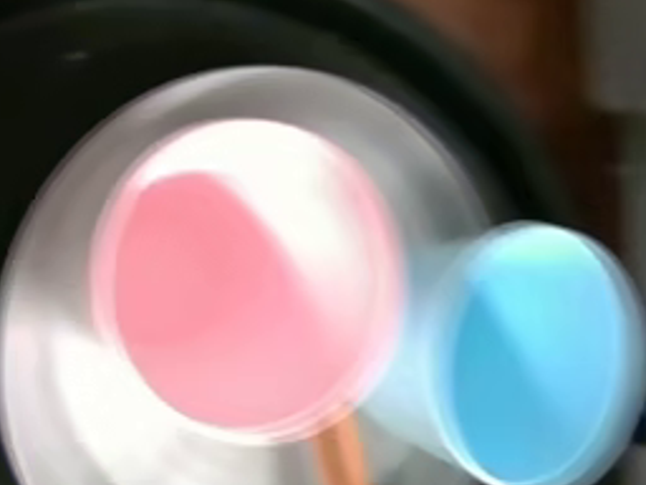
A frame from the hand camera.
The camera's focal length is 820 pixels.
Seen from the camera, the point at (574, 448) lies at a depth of 25 centimetres.
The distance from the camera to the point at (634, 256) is 38 centimetres.
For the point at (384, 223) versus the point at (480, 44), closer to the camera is the point at (384, 223).
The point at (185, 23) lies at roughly 28 centimetres from the camera.
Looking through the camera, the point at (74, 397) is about 26 centimetres away.
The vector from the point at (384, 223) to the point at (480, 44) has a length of 17 centimetres.
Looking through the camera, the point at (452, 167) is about 31 centimetres away.
